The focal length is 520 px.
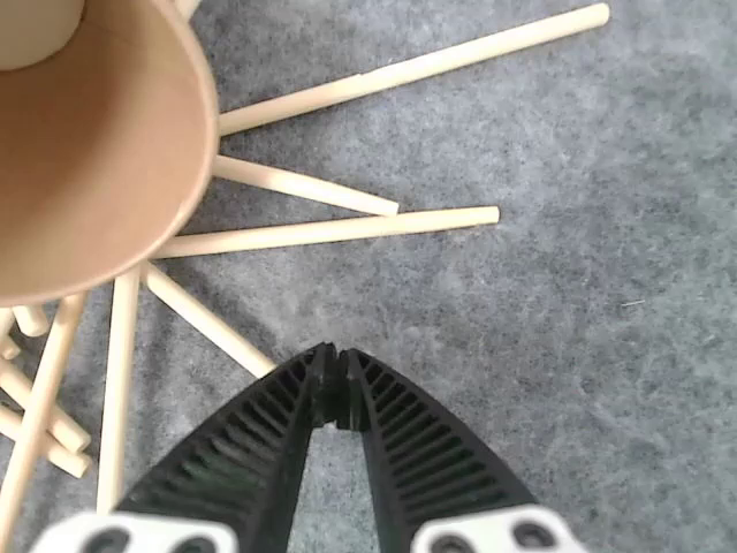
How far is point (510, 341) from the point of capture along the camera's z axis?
5.42 inches

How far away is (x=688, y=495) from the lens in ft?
0.431

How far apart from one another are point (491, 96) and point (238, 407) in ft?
0.347

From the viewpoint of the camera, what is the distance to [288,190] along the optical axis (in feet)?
0.468

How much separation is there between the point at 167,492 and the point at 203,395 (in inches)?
2.31

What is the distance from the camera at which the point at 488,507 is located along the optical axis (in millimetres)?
82

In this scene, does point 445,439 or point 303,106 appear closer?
point 445,439

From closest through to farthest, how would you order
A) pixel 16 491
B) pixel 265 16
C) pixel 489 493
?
1. pixel 489 493
2. pixel 16 491
3. pixel 265 16

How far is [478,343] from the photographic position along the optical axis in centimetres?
13.8

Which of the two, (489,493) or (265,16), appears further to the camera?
(265,16)

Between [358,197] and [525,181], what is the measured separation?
46mm

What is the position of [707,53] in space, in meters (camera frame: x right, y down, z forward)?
(0.091, -0.062, 0.145)

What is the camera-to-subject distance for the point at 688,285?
0.137 metres

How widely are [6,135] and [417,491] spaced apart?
0.465 feet

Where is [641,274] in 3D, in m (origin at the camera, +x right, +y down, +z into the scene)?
(0.070, -0.001, 0.138)

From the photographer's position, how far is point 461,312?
139mm

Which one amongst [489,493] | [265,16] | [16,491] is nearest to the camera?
[489,493]

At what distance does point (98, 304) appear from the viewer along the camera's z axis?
14.4 cm

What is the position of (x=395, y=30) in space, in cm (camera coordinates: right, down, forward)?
(0.5, -7.1, 14.9)

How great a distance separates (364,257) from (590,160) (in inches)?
2.65

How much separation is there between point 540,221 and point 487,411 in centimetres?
5.3

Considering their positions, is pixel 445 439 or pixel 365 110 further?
pixel 365 110

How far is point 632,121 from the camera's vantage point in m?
0.143
